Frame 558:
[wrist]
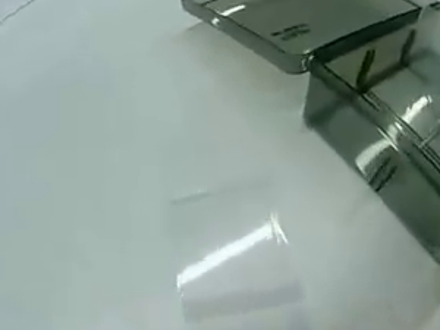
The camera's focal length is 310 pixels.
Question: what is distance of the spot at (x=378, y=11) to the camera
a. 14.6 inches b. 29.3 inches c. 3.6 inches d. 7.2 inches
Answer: d. 7.2 inches

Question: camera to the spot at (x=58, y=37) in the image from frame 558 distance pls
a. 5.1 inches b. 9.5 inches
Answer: b. 9.5 inches

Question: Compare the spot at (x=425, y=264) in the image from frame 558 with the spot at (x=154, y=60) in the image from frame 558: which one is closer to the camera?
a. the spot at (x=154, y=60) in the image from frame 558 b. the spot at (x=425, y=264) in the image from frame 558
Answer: b. the spot at (x=425, y=264) in the image from frame 558

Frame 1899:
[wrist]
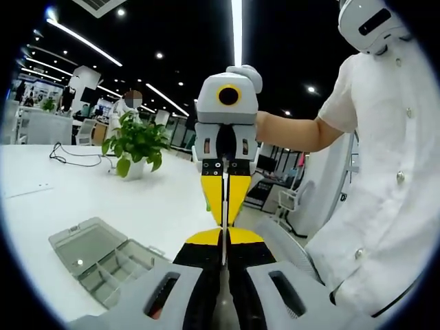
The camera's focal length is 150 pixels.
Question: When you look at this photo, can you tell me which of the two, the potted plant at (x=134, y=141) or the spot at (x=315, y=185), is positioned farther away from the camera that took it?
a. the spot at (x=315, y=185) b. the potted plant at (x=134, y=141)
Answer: a. the spot at (x=315, y=185)

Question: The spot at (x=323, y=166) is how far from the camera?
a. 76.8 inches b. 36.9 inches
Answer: a. 76.8 inches

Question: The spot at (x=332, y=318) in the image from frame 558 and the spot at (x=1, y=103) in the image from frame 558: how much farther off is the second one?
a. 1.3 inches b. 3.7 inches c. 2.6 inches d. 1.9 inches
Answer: b. 3.7 inches

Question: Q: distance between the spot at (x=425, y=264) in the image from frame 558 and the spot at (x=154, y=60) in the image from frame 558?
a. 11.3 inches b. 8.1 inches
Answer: b. 8.1 inches

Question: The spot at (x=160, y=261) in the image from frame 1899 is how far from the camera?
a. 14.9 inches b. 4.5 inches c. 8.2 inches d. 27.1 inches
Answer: c. 8.2 inches

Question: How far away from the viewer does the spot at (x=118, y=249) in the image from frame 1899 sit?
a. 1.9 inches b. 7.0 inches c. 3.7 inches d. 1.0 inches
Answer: b. 7.0 inches

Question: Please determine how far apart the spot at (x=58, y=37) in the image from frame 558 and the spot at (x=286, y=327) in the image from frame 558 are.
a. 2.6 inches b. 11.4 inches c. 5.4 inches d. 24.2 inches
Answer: b. 11.4 inches

